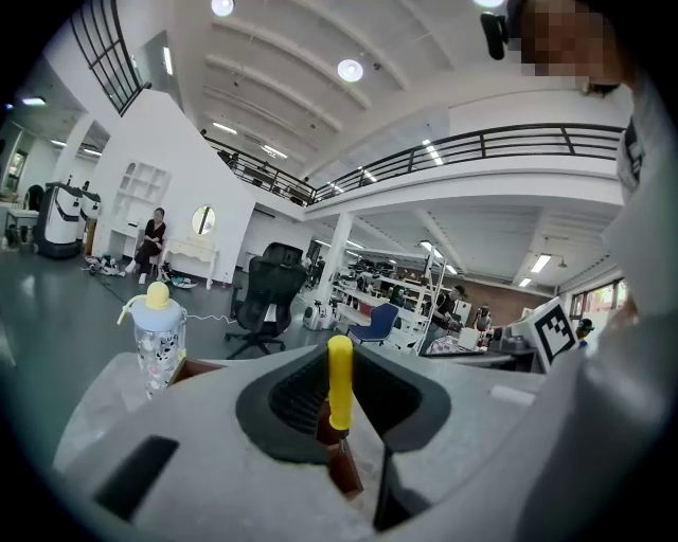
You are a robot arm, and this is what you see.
### please estimate depth for the spot at pixel (x=396, y=254)
Seen from the camera, the spot at pixel (x=396, y=254) lies at a depth of 2.41 metres.

### Please compute the straight-line distance between the spot at pixel (x=214, y=198) and the spot at pixel (x=318, y=130).
The distance from the spot at pixel (x=214, y=198) to the spot at pixel (x=318, y=130) is 5.03 metres.

### Checking: how far is the spot at pixel (x=277, y=290) from the spot at pixel (x=396, y=254)?
The actual distance between the spot at pixel (x=277, y=290) and the spot at pixel (x=396, y=254) is close to 1.84 metres.

### whats closer to the camera the spot at pixel (x=289, y=327) or the spot at pixel (x=277, y=290)
The spot at pixel (x=289, y=327) and the spot at pixel (x=277, y=290) differ in depth, and the closer of them is the spot at pixel (x=277, y=290).

### what depth is the spot at pixel (x=317, y=179) at
The image puts the spot at pixel (x=317, y=179) at a depth of 6.78 metres.

